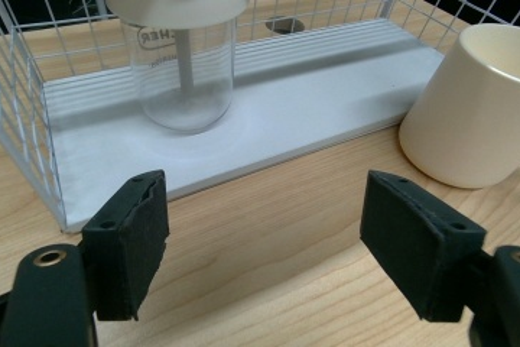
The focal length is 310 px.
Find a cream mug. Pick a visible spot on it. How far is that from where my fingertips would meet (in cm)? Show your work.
Where the fingertips would meet: pixel (260, 194), depth ≈ 11.4 cm
Cream mug: pixel (471, 123), depth ≈ 20.3 cm
Forward = object depth - fingertip depth = 20.3 - 11.4 = 8.9 cm
Right of the fingertips ≈ 14.5 cm
Down from the fingertips ≈ -4.0 cm
Distance = sqrt(forward^2 + right^2 + down^2) = sqrt(8.9^2 + 14.5^2 + (-4.0)^2) = 17.5 cm
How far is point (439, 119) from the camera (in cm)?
21.9
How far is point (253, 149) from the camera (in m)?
0.231
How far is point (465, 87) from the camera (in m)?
0.197
